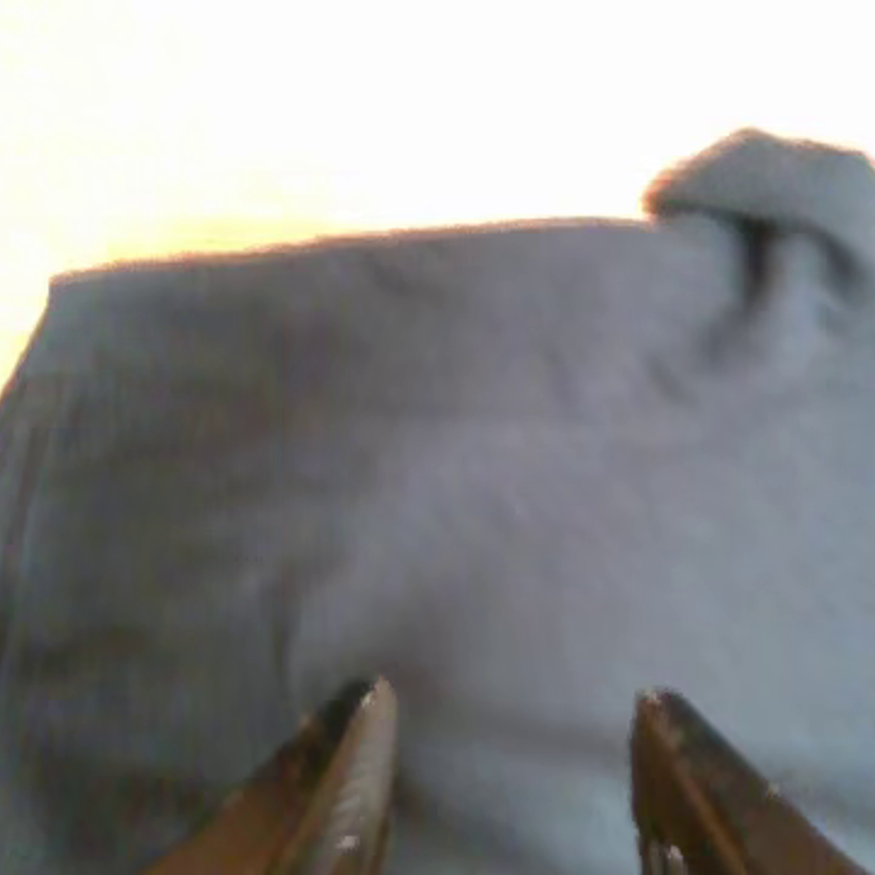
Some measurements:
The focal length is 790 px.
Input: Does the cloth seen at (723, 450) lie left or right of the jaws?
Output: right
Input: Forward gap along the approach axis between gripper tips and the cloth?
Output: around 9.0 cm
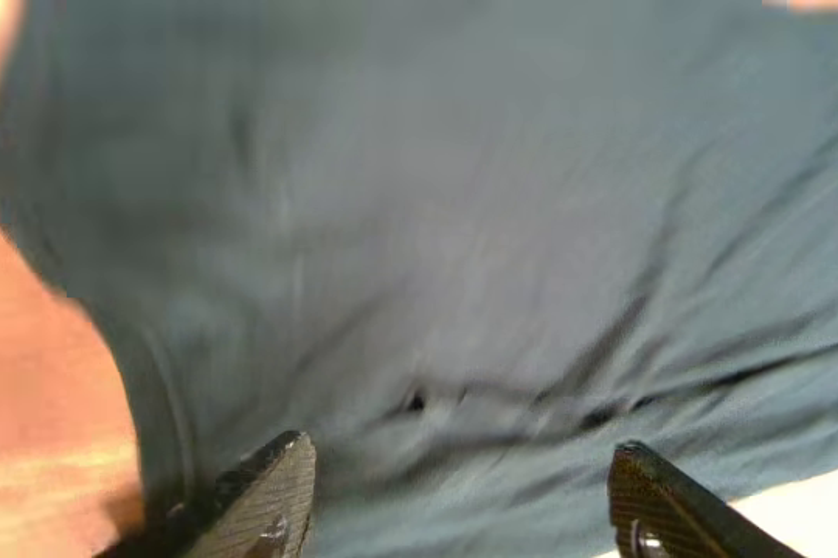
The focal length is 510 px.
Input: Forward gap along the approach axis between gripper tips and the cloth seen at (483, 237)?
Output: around 13.4 cm
